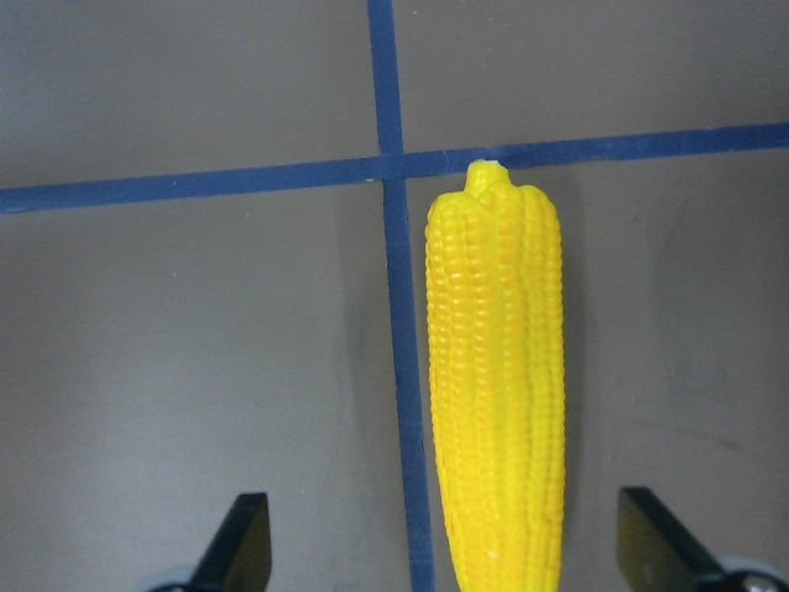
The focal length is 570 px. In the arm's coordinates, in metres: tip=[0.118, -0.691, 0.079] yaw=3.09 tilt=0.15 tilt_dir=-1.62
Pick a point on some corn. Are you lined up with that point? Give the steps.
Corn: pixel (493, 369)
Where the gripper would land: (431, 464)
Gap right in the image ~ 0.020 m
Gap up in the image ~ 0.035 m
Image right, in the arm's axes = (cos(yaw), sin(yaw)) = (cos(3.09), sin(3.09)) = (-0.999, 0.052)
Image up, in the arm's axes = (-sin(yaw), cos(yaw)) = (-0.052, -0.999)
Move = gap right * image right + gap up * image up = 0.020 * (-0.999, 0.052) + 0.035 * (-0.052, -0.999) = (-0.022, -0.034) m
New position = tip + move = (0.118, -0.691) + (-0.022, -0.034) = (0.096, -0.725) m
Distance to move = sqrt((-0.022)**2 + (-0.034)**2) = 0.040 m
Lined up (within 0.02 m)? 0.040 >= 0.02, so no
